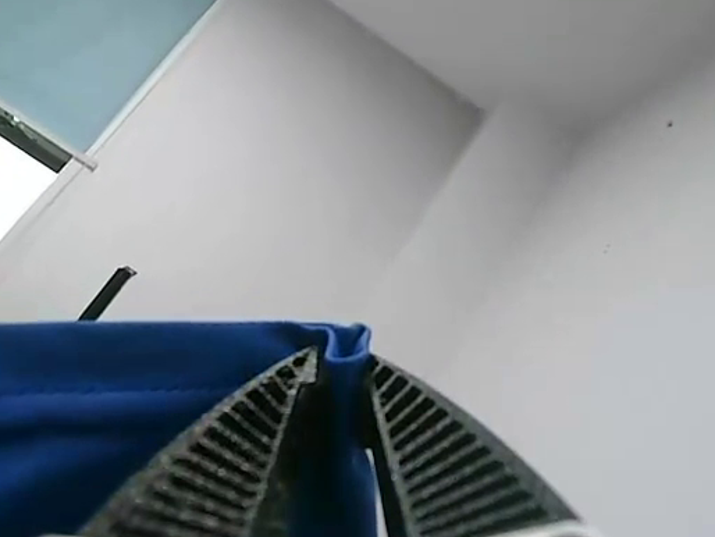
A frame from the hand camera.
hey which is further back, the spot at [459, 64] or the spot at [561, 0]
The spot at [459, 64].
What depth does the camera see the spot at [540, 6] at?
About 1.6 meters.
Is the spot at [469, 287] at less than 4 meters from the camera? (yes/no)
Yes.
How far apart, point to point, are the spot at [459, 64] and the spot at [228, 277]?
About 1.0 meters.
Work out which of the spot at [614, 7] and the spot at [61, 262] is closer to the camera.
The spot at [614, 7].
